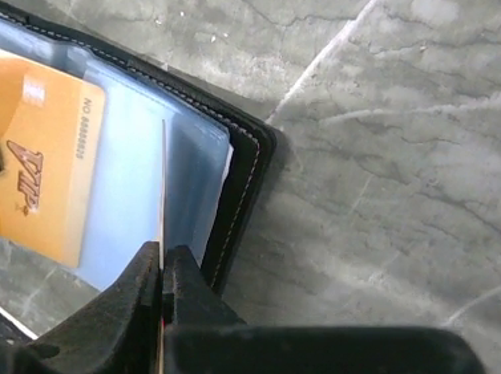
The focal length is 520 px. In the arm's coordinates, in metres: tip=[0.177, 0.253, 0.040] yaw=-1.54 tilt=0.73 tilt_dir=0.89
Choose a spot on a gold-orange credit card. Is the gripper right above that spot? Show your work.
Gold-orange credit card: pixel (40, 113)
Spot straight below the gripper: (209, 224)
Offset right in the image ≈ -0.069 m
Offset up in the image ≈ 0.024 m
Image right, in the arm's axes = (cos(yaw), sin(yaw)) = (cos(-1.54), sin(-1.54)) = (0.031, -1.000)
Image up, in the arm's axes = (-sin(yaw), cos(yaw)) = (1.000, 0.031)
Move = offset right × image right + offset up × image up = -0.069 × (0.031, -1.000) + 0.024 × (1.000, 0.031) = (0.022, 0.070) m
Goal = tip + move = (0.177, 0.253) + (0.022, 0.070) = (0.199, 0.323) m
Distance to move = √(0.022² + 0.070²) = 0.073 m
Lined up (within 0.02 m)? 0.073 ≥ 0.02, so no
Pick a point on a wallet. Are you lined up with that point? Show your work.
Wallet: pixel (221, 150)
Spot straight below the gripper: (209, 224)
Offset right in the image ≈ 0.003 m
Offset up in the image ≈ 0.025 m
Image right, in the arm's axes = (cos(yaw), sin(yaw)) = (cos(-1.54), sin(-1.54)) = (0.031, -1.000)
Image up, in the arm's axes = (-sin(yaw), cos(yaw)) = (1.000, 0.031)
Move = offset right × image right + offset up × image up = 0.003 × (0.031, -1.000) + 0.025 × (1.000, 0.031) = (0.025, -0.002) m
Goal = tip + move = (0.177, 0.253) + (0.025, -0.002) = (0.202, 0.251) m
Distance to move = √(0.025² + (-0.002)²) = 0.025 m
Lined up (within 0.02 m)? 0.025 ≥ 0.02, so no
